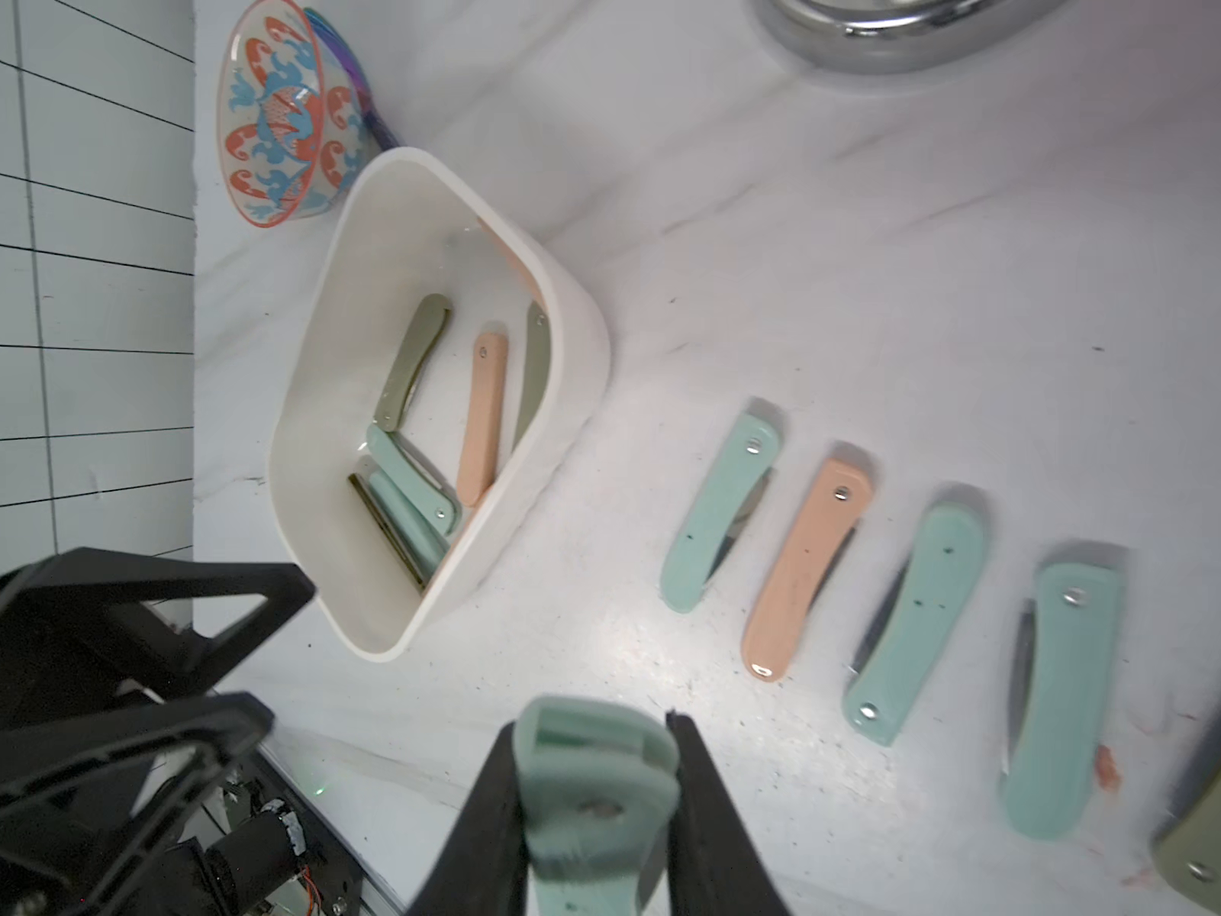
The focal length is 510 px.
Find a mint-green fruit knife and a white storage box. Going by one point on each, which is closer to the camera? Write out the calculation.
Mint-green fruit knife: pixel (597, 778), depth ≈ 6.7 cm
White storage box: pixel (581, 317), depth ≈ 22.8 cm
Comparison: 6.7 < 22.8
Answer: mint-green fruit knife
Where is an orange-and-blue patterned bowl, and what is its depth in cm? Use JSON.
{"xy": [281, 117], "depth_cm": 35.9}
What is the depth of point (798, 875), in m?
0.242
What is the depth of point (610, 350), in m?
0.268
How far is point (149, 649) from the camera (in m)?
0.179
